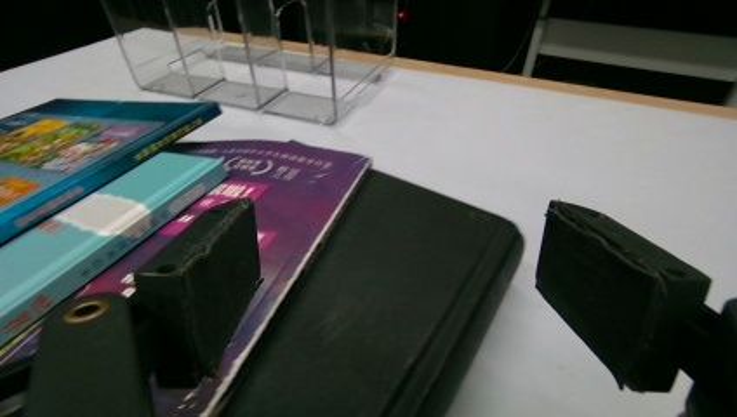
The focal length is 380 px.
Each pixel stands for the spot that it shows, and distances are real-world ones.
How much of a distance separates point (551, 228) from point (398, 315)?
7.1 cm

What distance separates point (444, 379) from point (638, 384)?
7.1 centimetres

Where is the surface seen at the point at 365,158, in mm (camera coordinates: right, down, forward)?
(-1, -27, 207)

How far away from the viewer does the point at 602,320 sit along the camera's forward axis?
0.076m

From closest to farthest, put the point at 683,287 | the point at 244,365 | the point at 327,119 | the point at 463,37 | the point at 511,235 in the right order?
the point at 683,287 → the point at 244,365 → the point at 511,235 → the point at 327,119 → the point at 463,37

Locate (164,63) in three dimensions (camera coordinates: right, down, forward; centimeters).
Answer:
(-21.5, -15.4, 39.8)

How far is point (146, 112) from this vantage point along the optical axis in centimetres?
24.6

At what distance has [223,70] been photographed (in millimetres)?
404

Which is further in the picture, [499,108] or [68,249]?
[499,108]

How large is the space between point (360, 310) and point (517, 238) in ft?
0.265

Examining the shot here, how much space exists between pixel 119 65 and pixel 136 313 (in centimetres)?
50.7

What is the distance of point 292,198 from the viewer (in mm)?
183

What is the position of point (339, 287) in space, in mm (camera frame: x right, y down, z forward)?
(-11, 32, 153)

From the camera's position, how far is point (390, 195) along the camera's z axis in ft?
0.640

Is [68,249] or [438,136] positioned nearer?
[68,249]

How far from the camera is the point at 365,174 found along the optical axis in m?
0.203

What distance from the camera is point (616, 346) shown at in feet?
0.236

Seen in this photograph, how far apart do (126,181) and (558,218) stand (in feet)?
0.629

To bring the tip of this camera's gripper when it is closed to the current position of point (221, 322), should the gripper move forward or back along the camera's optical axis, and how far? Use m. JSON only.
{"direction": "back", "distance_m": 0.036}

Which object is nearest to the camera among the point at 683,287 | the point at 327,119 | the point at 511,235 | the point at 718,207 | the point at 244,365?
the point at 683,287

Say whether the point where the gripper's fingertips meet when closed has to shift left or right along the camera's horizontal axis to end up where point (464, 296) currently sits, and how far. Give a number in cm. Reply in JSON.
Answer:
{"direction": "right", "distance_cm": 3.0}

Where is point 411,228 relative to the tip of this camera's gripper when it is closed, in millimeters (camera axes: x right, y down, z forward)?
(11, 3, 65)

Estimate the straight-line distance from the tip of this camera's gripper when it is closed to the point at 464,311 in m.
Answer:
0.054

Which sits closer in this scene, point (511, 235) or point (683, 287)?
point (683, 287)

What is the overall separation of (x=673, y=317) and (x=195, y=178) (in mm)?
183

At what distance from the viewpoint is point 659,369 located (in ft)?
0.219

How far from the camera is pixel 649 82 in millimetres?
1705
